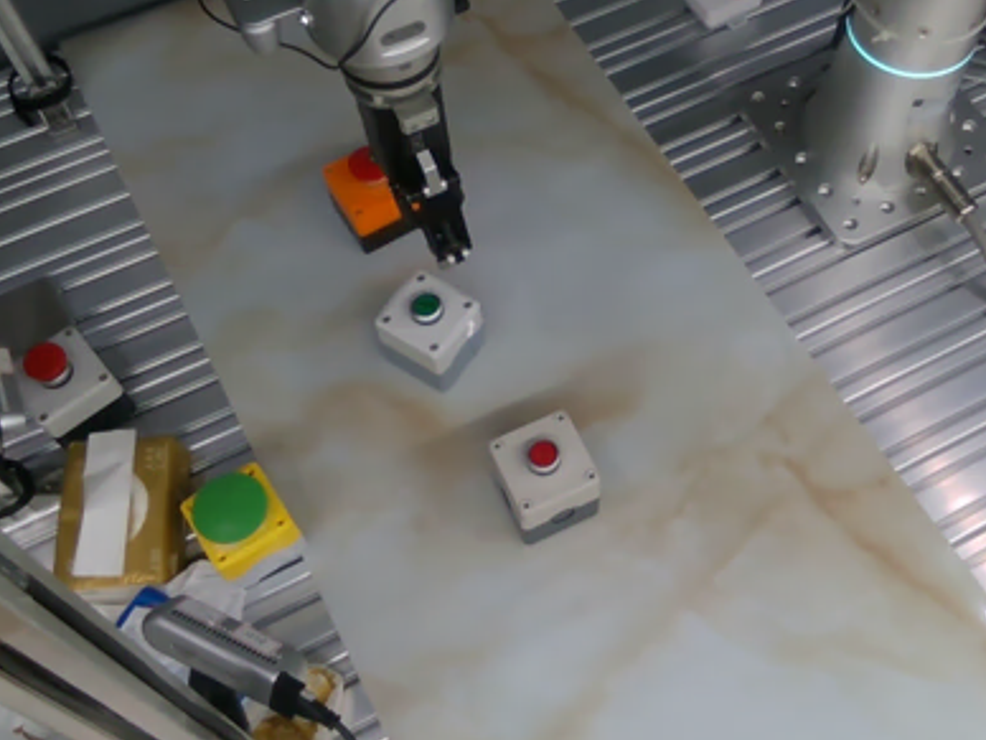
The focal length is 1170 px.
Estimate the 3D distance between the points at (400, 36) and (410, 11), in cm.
2.0
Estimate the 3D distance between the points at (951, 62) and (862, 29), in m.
0.089
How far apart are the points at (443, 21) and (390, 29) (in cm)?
4.6
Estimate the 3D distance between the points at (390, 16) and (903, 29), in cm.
51.8
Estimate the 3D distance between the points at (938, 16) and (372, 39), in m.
0.530
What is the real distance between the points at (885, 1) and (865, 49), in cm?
6.5
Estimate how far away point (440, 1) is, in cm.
73.3
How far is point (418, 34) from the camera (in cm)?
73.2
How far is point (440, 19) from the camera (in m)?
0.743
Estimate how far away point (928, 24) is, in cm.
102.3
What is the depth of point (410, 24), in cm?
72.0
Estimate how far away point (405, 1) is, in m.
0.702
